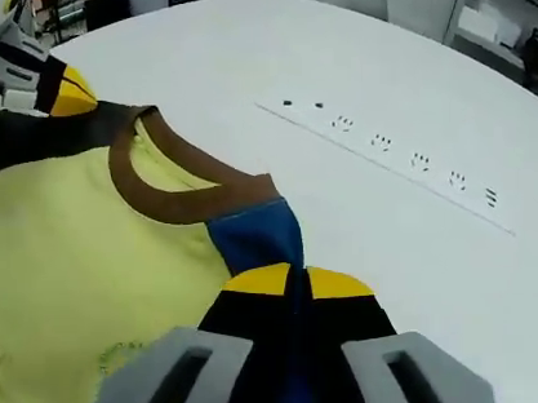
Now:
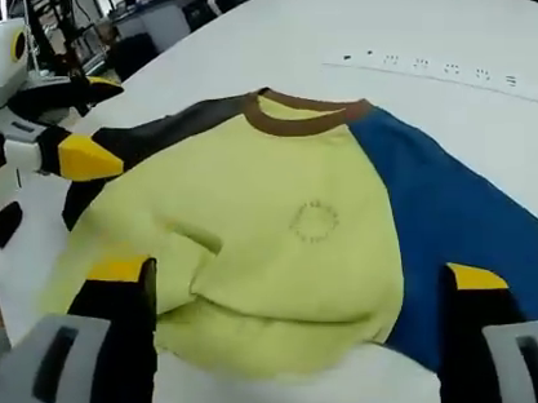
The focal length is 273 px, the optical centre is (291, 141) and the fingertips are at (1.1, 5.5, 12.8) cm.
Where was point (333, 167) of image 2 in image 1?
[173, 291]
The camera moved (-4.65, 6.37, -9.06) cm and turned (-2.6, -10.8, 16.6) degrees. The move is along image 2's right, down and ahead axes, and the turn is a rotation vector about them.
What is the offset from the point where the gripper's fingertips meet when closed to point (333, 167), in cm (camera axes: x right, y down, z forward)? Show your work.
In image 1: (173, 291)
Lens distortion: too large to triangulate
Depth by eye ≈ 21.9 cm
Right of the camera = (x - centre x) × depth / focal length = (333 - 291) × 21.9 / 273 = 3.4 cm
Down from the camera = (y - centre y) × depth / focal length = (167 - 141) × 21.9 / 273 = 2.1 cm
From the fingertips = (right, down, depth) - fingertips = (3.4, 2.1, 21.9) - (1.1, 5.5, 12.8) = (2.3, -3.4, 9.1) cm
Would the fingertips close on that exact spot? no
